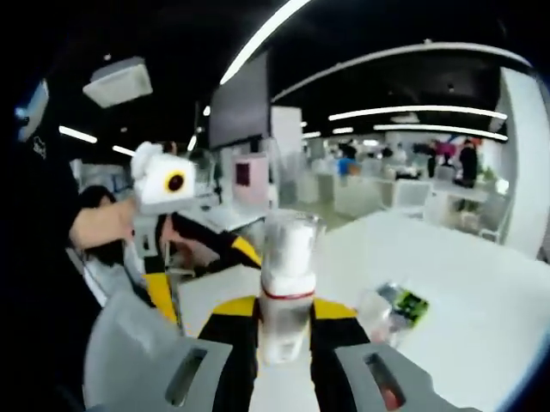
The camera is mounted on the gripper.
Is the camera closer to pixel (284, 148) than to pixel (433, 230)?

No.

Pixel (368, 138) is how far from the camera (centimetres)? Reply in plain English.

Depth: 467.4 cm.

How far is pixel (339, 63) from where the picture was taken (centimetres)? Reply in plain English.

Around 212.7 cm.

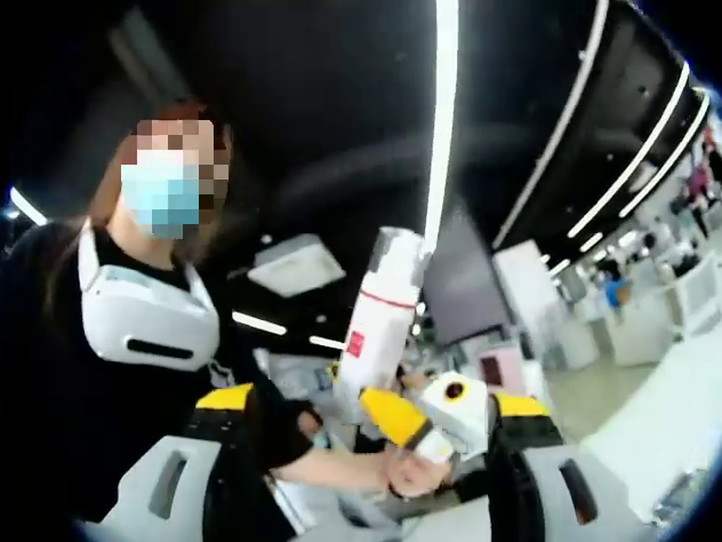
Is the camera closer to pixel (491, 379) than to pixel (569, 185)?

Yes.

Pixel (522, 331) is how far from the camera (centimetres)? Reply in plain English.

Depth: 348.6 cm.

How far is pixel (475, 181) from where the picture was taken (centimetres)? Reply in plain English.

Around 265.4 cm.

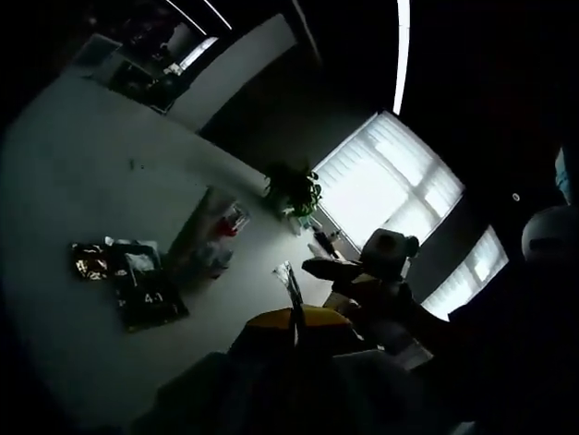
Is the camera closer to pixel (240, 56) than to pixel (192, 188)?

No.

Pixel (320, 162) is how far from the camera (centimetres)? Reply in plain English.

Depth: 264.2 cm.

How far is pixel (259, 290) from where the picture was taken (centimetres)? Reply in plain English.

Around 48.8 cm.

